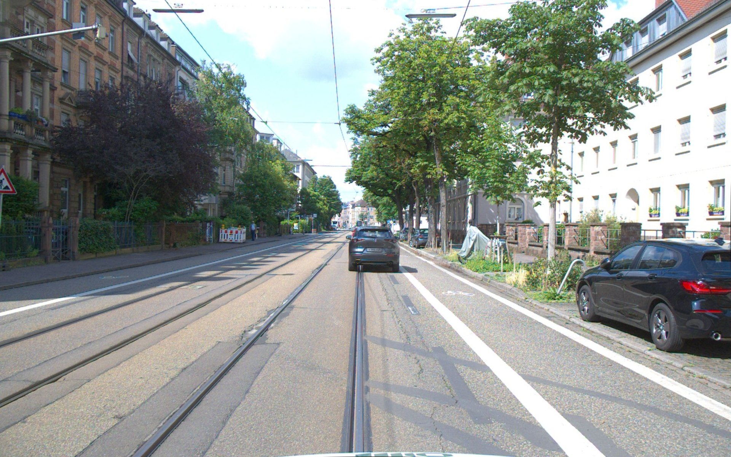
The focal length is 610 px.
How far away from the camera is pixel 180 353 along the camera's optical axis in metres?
7.34

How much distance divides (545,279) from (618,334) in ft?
20.0

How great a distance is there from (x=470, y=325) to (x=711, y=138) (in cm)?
2174

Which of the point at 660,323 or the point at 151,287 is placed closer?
the point at 660,323

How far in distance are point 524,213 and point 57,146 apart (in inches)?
1270

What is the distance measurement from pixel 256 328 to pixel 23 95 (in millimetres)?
27772

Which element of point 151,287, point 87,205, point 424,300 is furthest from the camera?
point 87,205

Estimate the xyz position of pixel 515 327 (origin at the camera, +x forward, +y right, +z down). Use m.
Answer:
(9.89, 2.32, 1.58)

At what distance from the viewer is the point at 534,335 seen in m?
9.22

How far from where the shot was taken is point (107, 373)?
633 centimetres

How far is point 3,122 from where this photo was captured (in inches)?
1023

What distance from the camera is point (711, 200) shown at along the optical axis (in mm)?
26562

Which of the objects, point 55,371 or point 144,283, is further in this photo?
point 144,283

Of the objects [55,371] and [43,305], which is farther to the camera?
[43,305]

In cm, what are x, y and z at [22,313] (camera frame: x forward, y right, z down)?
(1056, -600, 145)

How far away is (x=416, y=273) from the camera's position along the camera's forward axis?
826 inches

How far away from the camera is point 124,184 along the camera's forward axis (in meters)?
34.6

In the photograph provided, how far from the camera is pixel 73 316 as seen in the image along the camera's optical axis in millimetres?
10209

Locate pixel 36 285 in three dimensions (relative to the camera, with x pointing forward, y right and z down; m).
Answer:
(16.03, -8.74, 1.50)

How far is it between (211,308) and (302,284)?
529cm

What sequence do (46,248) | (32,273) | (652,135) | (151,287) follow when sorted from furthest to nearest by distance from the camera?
(652,135)
(46,248)
(32,273)
(151,287)

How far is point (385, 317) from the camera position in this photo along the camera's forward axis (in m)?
10.7

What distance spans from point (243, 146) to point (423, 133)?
61.3ft
